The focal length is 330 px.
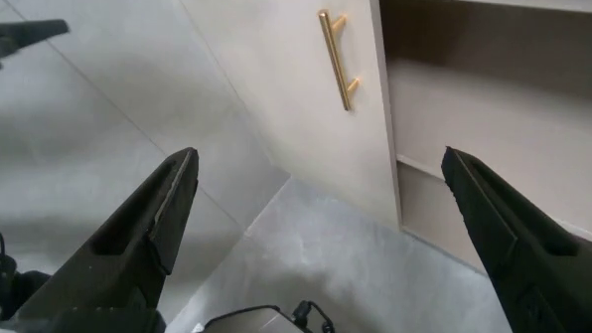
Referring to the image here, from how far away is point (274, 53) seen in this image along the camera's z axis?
56.7 cm

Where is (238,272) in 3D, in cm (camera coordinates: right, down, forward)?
(-19.1, 35.8, 110.0)

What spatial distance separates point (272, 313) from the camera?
701 millimetres

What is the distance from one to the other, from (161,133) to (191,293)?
0.58m

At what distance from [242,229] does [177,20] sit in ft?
2.31

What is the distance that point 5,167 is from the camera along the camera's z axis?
58.2 centimetres

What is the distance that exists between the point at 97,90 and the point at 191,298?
2.439 feet

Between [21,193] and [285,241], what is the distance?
27.63 inches

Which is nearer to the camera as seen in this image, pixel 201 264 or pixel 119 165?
pixel 119 165

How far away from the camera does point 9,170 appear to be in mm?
588

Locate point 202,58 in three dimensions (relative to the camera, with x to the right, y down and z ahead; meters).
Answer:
(-0.214, -0.248, 0.747)

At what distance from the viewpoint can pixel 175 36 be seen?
0.69m

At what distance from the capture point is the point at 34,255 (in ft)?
2.22

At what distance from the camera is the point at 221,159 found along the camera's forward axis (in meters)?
0.93

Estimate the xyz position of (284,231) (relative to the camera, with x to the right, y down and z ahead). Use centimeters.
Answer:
(-3.7, 21.7, 109.9)

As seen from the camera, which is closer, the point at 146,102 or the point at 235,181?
the point at 146,102

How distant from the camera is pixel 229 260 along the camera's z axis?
1132 mm

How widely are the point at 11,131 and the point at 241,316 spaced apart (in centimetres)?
56.2

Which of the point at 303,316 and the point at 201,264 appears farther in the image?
the point at 201,264

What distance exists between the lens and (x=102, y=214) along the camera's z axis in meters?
0.75

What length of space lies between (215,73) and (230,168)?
29.3 cm
